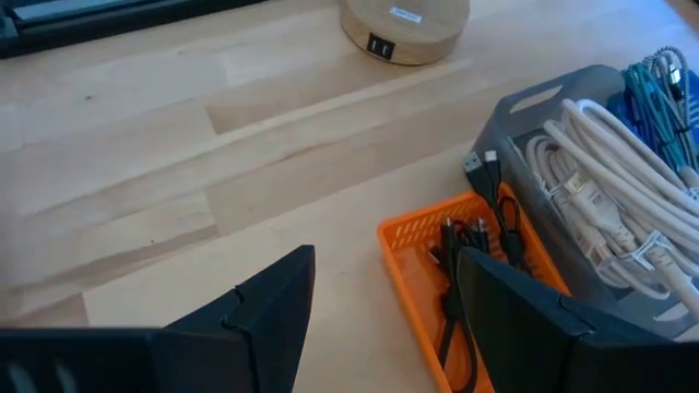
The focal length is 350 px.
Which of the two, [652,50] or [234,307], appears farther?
[652,50]

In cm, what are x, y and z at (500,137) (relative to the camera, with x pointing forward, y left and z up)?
(26.9, -11.3, 4.8)

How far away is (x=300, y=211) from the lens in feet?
1.01

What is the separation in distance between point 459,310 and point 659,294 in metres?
0.13

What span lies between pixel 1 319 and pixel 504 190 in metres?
0.38

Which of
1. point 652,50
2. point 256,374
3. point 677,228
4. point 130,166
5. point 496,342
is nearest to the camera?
point 256,374

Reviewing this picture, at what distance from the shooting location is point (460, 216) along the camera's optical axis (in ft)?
0.94

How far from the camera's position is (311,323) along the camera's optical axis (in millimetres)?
275

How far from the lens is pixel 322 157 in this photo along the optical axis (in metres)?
0.33

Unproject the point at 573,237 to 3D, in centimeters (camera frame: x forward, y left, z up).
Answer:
(23.4, -14.7, -2.5)

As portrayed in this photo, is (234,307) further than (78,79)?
No

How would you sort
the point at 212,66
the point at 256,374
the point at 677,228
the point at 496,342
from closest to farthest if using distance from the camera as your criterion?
1. the point at 256,374
2. the point at 496,342
3. the point at 677,228
4. the point at 212,66

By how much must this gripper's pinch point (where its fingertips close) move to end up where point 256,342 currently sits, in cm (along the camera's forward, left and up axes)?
(-4.9, 2.7, -0.6)

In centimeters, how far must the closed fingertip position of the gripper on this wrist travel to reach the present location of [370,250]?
19.4

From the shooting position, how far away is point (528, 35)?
0.42 meters

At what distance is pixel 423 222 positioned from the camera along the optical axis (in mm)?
276

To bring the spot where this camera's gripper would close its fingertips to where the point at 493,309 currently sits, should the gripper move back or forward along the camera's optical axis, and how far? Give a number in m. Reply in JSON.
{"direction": "back", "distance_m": 0.026}

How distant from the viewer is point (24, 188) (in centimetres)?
28.5

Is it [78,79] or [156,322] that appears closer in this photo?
[156,322]

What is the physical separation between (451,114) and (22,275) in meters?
0.39

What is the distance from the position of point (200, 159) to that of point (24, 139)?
0.483 ft

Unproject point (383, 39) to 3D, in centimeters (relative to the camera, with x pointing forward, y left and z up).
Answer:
(35.5, -3.1, 16.1)

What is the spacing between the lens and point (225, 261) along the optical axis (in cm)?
28.4

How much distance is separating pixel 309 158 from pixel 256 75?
0.11 m

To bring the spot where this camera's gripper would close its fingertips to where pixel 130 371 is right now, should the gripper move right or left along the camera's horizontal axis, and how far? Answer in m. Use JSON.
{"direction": "left", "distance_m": 0.033}

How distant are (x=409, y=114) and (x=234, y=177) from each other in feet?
0.59

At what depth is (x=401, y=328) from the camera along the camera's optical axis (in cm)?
28.2
